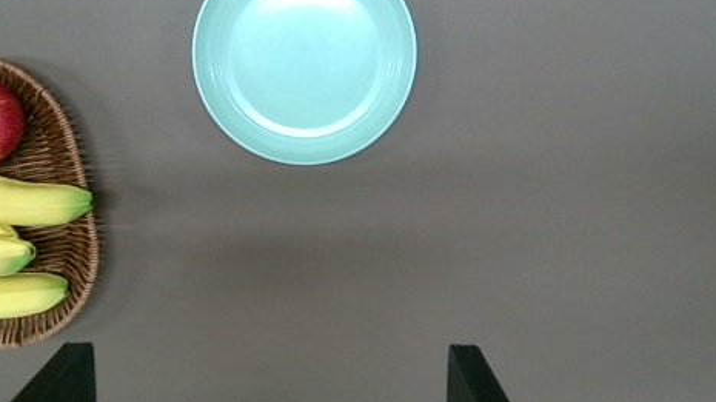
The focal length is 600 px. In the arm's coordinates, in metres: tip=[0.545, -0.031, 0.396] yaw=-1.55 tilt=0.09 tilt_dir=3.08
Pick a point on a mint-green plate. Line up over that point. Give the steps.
Mint-green plate: at (302, 51)
Where the gripper would land: (303, 122)
Offset right in the image ≈ 0.000 m
Offset up in the image ≈ 0.065 m
Image right, in the arm's axes = (cos(yaw), sin(yaw)) = (cos(-1.55), sin(-1.55)) = (0.021, -1.000)
Image up, in the arm's axes = (-sin(yaw), cos(yaw)) = (1.000, 0.021)
Move = offset right * image right + offset up * image up = 0.000 * (0.021, -1.000) + 0.065 * (1.000, 0.021) = (0.065, 0.001) m
Target = tip + move = (0.545, -0.031) + (0.065, 0.001) = (0.610, -0.030) m
Length of the move = sqrt(0.065^2 + 0.001^2) = 0.065 m
Lined up already (within 0.02 m)? 0.065 >= 0.02, so no
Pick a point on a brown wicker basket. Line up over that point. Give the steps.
Brown wicker basket: at (60, 165)
Where the gripper would land: (303, 122)
Offset right in the image ≈ -0.223 m
Offset up in the image ≈ -0.034 m
Image right, in the arm's axes = (cos(yaw), sin(yaw)) = (cos(-1.55), sin(-1.55)) = (0.021, -1.000)
Image up, in the arm's axes = (-sin(yaw), cos(yaw)) = (1.000, 0.021)
Move = offset right * image right + offset up * image up = -0.223 * (0.021, -1.000) + (-0.034) * (1.000, 0.021) = (-0.039, 0.222) m
Target = tip + move = (0.545, -0.031) + (-0.039, 0.222) = (0.506, 0.191) m
Length of the move = sqrt((-0.039)^2 + 0.222^2) = 0.225 m
Lined up already (within 0.02 m)? 0.225 >= 0.02, so no
